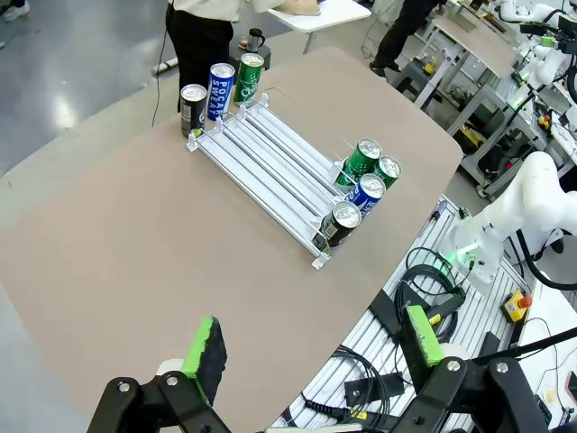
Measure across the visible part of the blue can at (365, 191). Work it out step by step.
Actual size ~ 4.6 cm
Opposite edges: (357, 184), (376, 201)
Size in pixels = sqrt((376 - 357)**2 + (201 - 184)**2) = 25 px
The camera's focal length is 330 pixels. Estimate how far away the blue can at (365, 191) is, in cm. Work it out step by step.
Distance = focal length * actual size / size in pixels = 330 * 4.6 / 25 = 60.7 cm
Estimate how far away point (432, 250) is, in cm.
91.5
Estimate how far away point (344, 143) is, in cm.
80.0
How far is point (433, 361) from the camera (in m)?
0.09
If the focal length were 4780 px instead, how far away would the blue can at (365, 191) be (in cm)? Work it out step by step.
Distance = focal length * actual size / size in pixels = 4780 * 4.6 / 25 = 879.5 cm
